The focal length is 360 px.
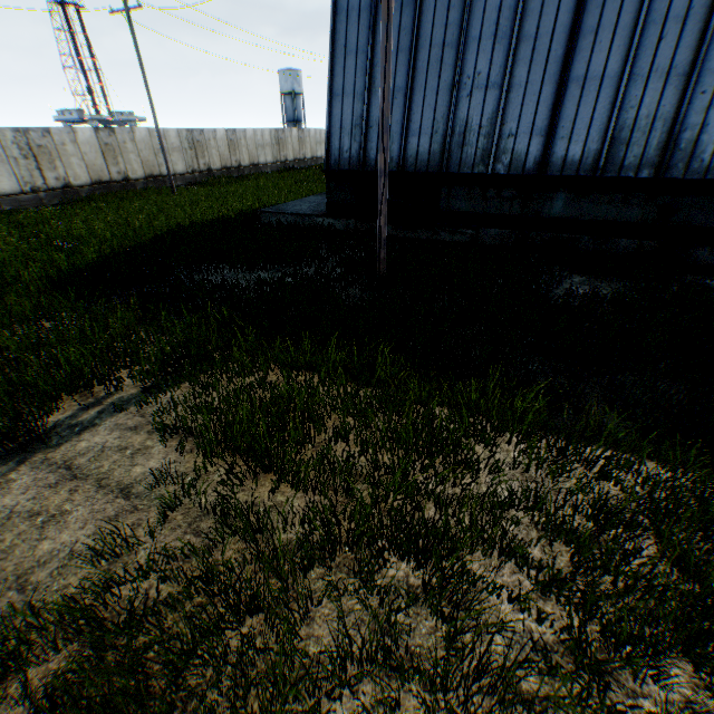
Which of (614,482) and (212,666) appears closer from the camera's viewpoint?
(212,666)

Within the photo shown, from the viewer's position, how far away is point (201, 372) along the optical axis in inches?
233

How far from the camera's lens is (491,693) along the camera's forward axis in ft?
8.02

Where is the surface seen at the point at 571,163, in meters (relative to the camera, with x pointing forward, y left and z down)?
(10.20, -6.13, -5.53)

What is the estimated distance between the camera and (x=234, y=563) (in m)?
3.26

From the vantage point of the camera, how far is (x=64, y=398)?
17.3 feet

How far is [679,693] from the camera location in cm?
248

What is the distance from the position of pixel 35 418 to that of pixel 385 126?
7675 millimetres

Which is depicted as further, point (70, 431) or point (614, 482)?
point (70, 431)

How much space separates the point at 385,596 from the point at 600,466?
2775 millimetres

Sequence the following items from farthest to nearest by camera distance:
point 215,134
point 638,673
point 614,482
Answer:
point 215,134 → point 614,482 → point 638,673

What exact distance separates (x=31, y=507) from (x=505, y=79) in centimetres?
1378

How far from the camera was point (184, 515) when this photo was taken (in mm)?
3682

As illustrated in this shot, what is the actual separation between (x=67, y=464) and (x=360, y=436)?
3.53 metres

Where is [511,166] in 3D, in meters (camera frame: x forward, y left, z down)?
(10.80, -4.67, -5.75)

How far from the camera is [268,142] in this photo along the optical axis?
34.3 meters

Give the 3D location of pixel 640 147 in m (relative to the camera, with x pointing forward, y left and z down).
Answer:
(9.51, -7.56, -5.57)

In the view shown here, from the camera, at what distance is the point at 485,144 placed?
1090 cm

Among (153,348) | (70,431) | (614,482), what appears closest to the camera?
(614,482)

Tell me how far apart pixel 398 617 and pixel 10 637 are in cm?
283

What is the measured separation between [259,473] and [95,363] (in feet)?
12.2

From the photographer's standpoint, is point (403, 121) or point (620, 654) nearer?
point (620, 654)

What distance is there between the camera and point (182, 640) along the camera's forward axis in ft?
8.53
